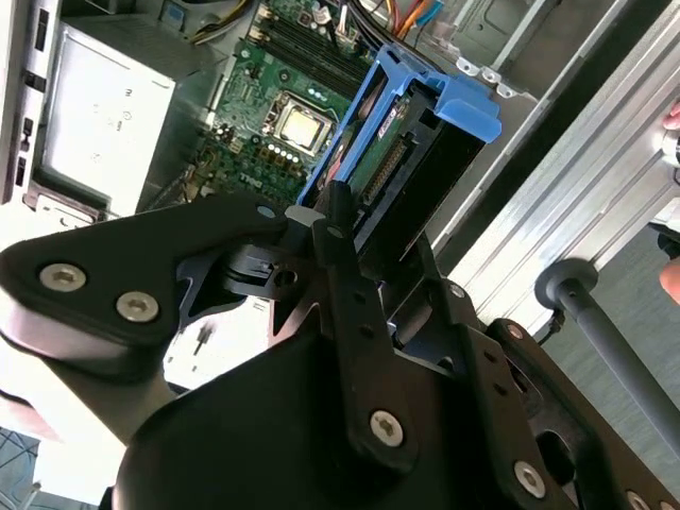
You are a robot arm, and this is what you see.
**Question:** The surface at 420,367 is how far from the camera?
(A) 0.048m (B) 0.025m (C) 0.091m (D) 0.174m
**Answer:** (C)

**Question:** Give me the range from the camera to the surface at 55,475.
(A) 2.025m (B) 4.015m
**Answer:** (A)

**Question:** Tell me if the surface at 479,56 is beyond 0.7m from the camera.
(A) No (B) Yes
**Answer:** (A)

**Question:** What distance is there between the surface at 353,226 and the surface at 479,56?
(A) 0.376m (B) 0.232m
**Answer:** (A)

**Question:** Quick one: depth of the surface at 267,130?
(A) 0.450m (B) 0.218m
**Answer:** (A)

